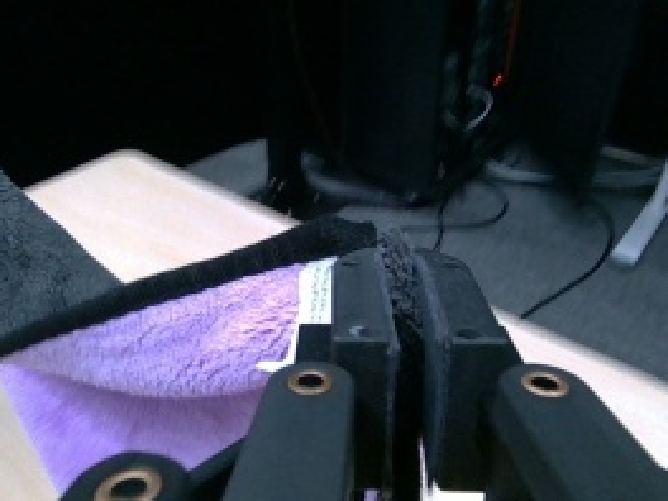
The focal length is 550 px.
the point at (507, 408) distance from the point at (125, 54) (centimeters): 154.2
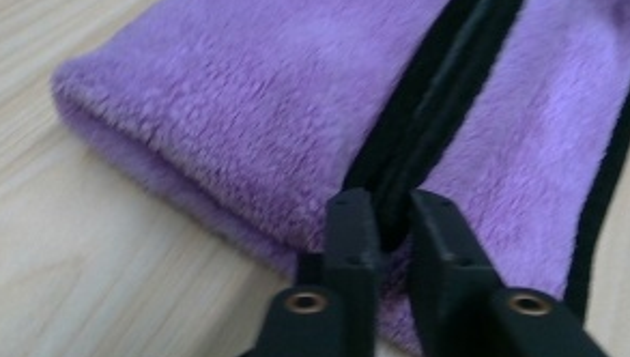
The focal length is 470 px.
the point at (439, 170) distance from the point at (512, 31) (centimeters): 7.7
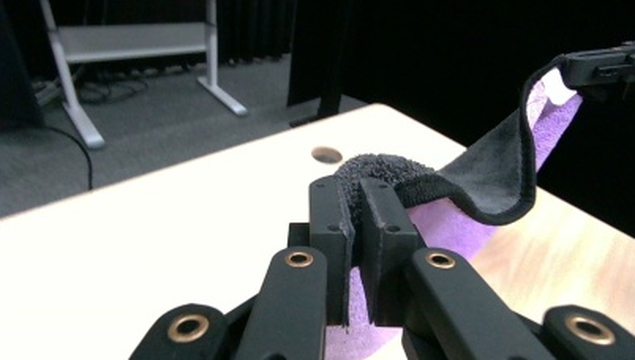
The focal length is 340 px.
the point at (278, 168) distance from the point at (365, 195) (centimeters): 39.7
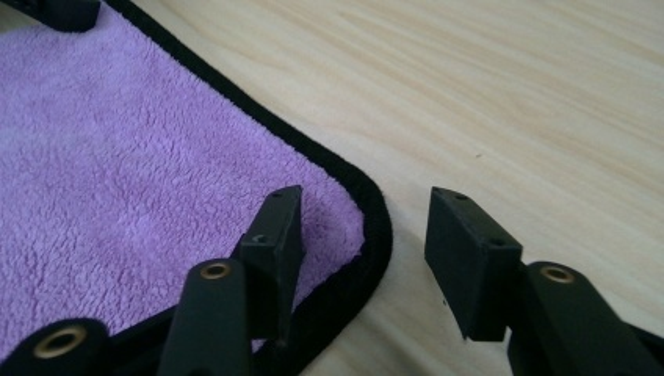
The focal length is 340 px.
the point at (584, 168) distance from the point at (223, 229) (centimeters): 13.0
